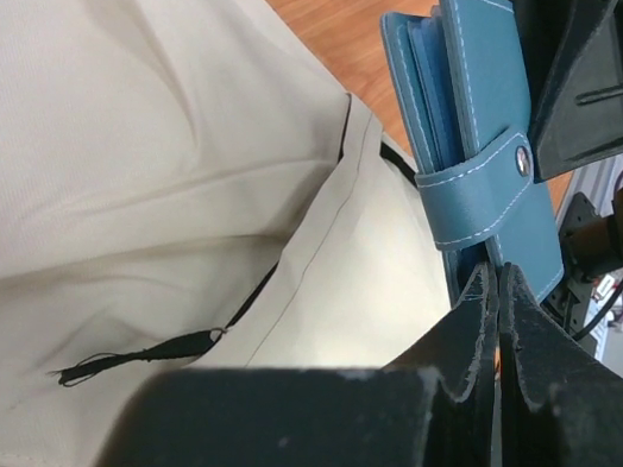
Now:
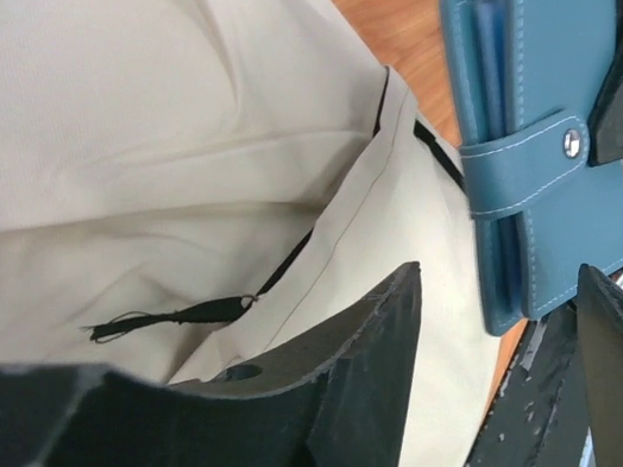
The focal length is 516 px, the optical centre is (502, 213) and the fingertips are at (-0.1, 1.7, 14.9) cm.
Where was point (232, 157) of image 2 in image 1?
[195, 195]
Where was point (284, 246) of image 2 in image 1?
[252, 277]
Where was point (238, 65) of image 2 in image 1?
[196, 107]
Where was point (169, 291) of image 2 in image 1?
[136, 331]
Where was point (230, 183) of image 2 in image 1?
[194, 220]
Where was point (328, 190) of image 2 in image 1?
[294, 219]
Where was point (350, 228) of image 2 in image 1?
[318, 255]
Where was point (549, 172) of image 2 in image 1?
[509, 192]
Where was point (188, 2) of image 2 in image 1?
[144, 49]
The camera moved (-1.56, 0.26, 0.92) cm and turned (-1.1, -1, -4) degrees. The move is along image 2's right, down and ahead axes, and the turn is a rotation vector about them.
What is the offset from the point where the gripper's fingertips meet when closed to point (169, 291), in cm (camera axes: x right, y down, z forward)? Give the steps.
In image 1: (136, 331)
Lens distortion: small
Without the rotation = (136, 331) rotated by (1.1, 1, 4) degrees = (144, 294)
Parallax in x = 144 - 169 = -25 px
Pixels from centre = 144 - 502 = -358 px
Depth = (focal length * move right - pixels from centre * move ahead) / parallax = (516 * (-1.56) - (-358) * 0.92) / (-25) = (-804.96 - (-329.36)) / (-25) = -475.6 / (-25) = 19.0 cm
Right of the camera = (x - centre x) * depth / focal length = (169 - 502) * 19.0 / 516 = -12.3 cm
Down from the camera = (y - centre y) * depth / focal length = (291 - 213) * 19.0 / 516 = 2.9 cm
Offset = (right, down, depth) - fingertips = (-12.3, 2.9, 19.0) - (-0.1, 1.7, 14.9) = (-12.2, 1.2, 4.1) cm
Would closing now pinch that exact spot? no
